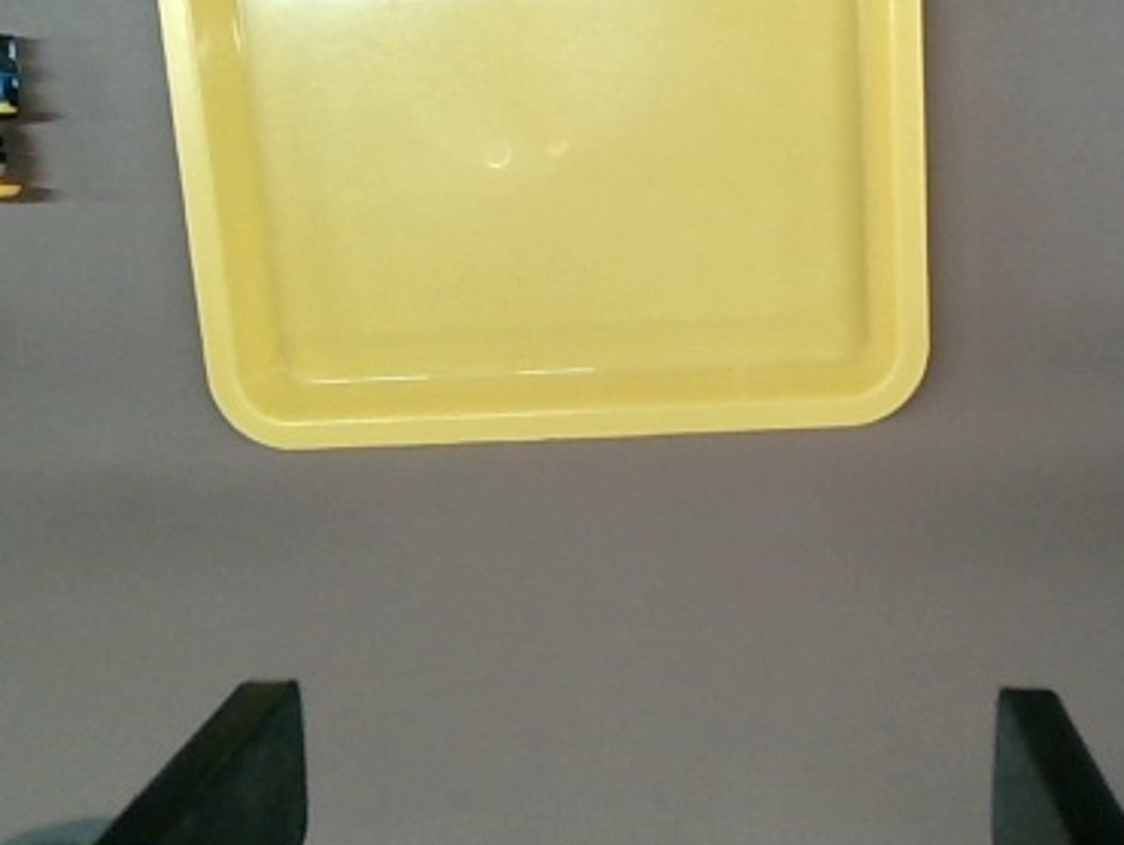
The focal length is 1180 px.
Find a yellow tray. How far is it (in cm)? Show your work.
Position in the image: (545, 123)
Endpoints: (180, 156), (921, 119)
Span in the image = √((921 - 180)² + (156 - 119)²) = 742 px
True span ≈ 33.3 cm
Depth = focal length × true span / span in the image = 1180 × 33.3 / 742 = 53.0 cm
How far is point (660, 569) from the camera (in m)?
0.579
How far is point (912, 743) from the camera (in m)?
0.590
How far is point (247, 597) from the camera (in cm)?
58.7
